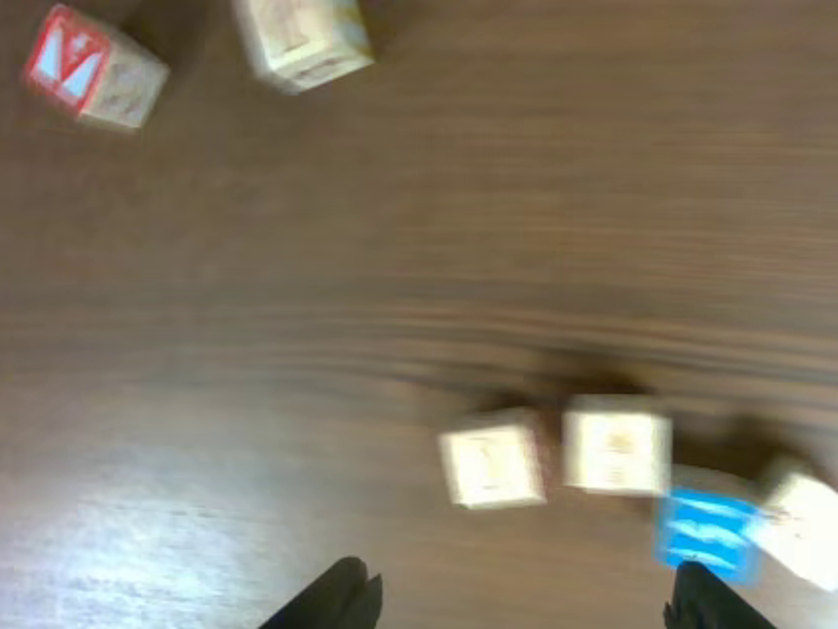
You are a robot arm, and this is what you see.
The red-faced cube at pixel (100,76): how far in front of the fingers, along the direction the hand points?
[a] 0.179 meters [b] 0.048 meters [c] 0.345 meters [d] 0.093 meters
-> [a]
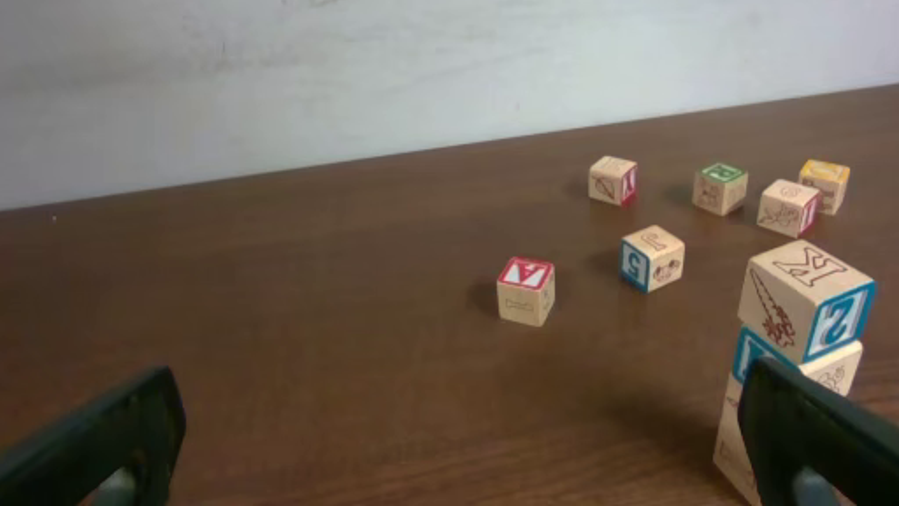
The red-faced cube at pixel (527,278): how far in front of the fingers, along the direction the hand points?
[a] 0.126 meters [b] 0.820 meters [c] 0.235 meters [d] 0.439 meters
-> [c]
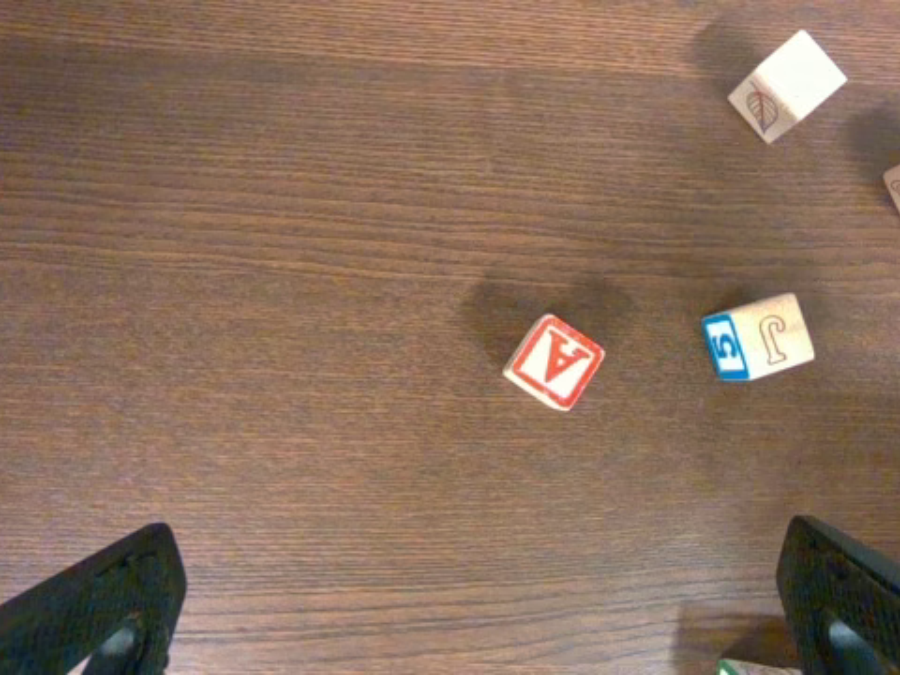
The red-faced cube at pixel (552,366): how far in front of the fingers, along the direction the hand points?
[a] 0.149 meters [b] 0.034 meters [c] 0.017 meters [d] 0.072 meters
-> [a]
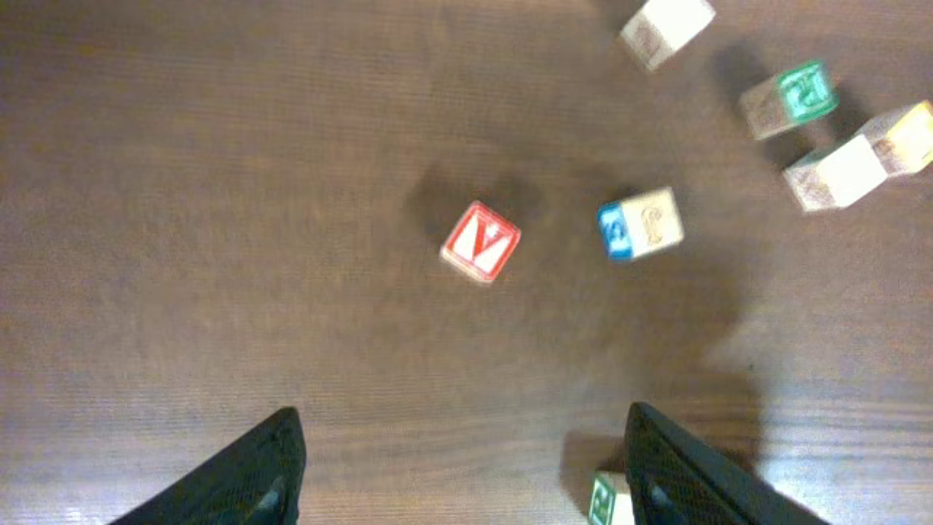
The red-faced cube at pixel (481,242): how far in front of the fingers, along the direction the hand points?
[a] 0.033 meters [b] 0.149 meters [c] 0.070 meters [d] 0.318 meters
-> [b]
